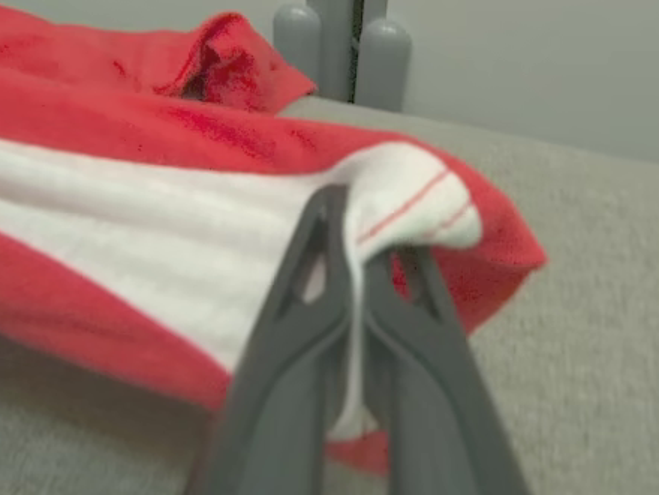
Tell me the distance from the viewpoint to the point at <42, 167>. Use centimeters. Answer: 13.2 centimeters.
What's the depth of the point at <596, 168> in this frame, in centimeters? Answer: 27.1 centimeters.
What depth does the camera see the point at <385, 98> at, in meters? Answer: 0.579 meters.
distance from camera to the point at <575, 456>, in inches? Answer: 7.1 inches.
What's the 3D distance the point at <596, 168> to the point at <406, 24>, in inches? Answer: 12.0 inches.
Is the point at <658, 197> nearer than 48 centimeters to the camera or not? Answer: Yes.
